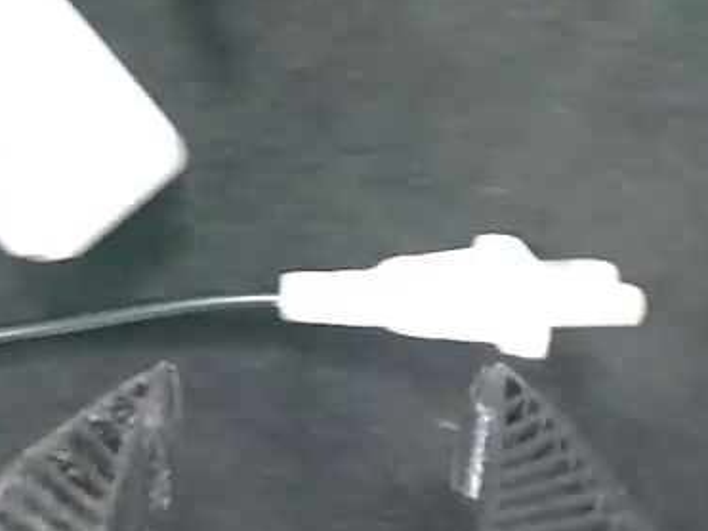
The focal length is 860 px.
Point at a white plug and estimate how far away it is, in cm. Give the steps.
Location: (458, 297)
Opposite edges: (342, 269), (644, 317)
Apparent size = sqrt((644 - 342)**2 + (317 - 269)**2) = 306 px
Physical size ~ 5.2 cm
Depth = focal length * physical size / apparent size = 860 * 5.2 / 306 = 14.6 cm
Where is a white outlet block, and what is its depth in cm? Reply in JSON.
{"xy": [6, 86], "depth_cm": 13.4}
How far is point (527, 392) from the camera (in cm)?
11.8
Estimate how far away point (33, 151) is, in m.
0.134
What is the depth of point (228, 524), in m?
0.154
